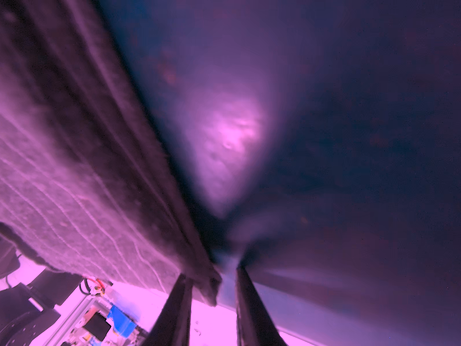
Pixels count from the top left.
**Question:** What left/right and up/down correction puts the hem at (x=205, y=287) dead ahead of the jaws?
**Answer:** right 0.0 inches and down 0.2 inches

